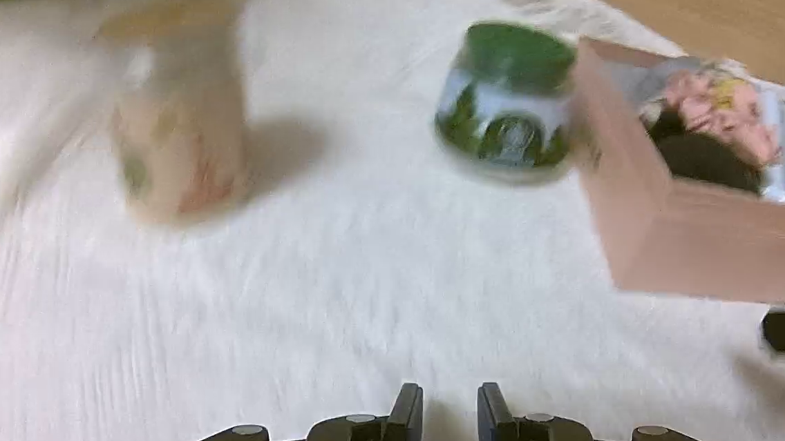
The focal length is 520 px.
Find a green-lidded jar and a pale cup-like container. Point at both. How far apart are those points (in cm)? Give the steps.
Green-lidded jar: at (508, 105), depth ~ 26.8 cm
Pale cup-like container: at (177, 125), depth ~ 20.2 cm
Difference across the image ~ 15.5 cm
Depth difference = 26.8 - 20.2 = 6.6 cm
Distance = sqrt(difference across the image**2 + depth difference**2) = sqrt(15.5**2 + 6.6**2) = 16.8 cm
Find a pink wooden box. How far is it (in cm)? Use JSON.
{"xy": [743, 236], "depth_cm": 22.7}
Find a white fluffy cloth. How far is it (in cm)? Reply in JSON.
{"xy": [307, 298], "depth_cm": 21.8}
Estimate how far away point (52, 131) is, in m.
0.24
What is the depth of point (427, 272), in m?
0.24
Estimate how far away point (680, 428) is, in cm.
19.5
